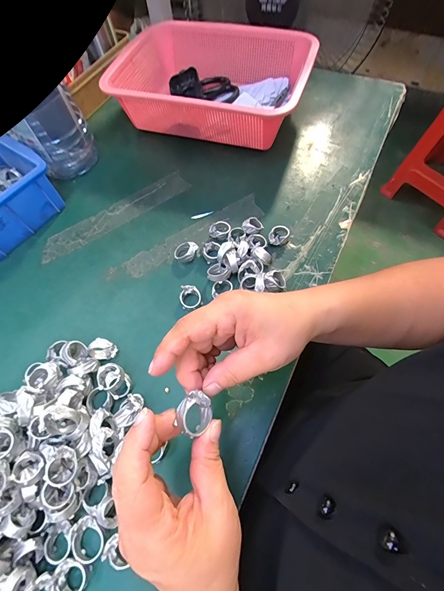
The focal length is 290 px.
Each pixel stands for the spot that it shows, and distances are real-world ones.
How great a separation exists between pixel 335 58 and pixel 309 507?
751 mm

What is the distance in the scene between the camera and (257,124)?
40.4 centimetres

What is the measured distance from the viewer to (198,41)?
0.51 metres

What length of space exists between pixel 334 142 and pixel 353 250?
838 millimetres

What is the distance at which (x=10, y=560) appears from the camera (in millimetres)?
230

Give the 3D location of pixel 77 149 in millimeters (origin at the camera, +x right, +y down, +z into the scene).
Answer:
(-224, -227, 449)

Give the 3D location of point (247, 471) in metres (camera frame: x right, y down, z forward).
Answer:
(0.024, 0.163, 0.267)

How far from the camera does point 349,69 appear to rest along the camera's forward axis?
58.4 cm

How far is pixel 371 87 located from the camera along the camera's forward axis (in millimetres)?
508

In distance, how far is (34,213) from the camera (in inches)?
15.72

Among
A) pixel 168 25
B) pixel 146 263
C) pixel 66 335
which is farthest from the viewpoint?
pixel 168 25

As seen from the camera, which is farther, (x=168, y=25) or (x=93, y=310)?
(x=168, y=25)

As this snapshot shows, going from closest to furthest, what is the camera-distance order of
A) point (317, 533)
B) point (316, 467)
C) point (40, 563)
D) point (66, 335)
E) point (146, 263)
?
point (317, 533)
point (316, 467)
point (40, 563)
point (66, 335)
point (146, 263)

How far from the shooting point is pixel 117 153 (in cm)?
47.8

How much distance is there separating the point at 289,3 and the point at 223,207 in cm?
39.3

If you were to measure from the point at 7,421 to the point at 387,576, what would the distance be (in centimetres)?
29.7

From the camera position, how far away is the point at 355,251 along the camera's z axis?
1.20 metres

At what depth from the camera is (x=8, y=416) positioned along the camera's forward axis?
0.26 metres

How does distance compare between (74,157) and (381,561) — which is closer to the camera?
(381,561)

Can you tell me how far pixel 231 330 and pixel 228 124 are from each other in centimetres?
35.0

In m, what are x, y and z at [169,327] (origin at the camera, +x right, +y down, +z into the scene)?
(-0.061, 0.037, 0.336)

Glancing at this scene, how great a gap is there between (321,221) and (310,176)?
0.09 meters

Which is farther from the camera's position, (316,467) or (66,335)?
(66,335)
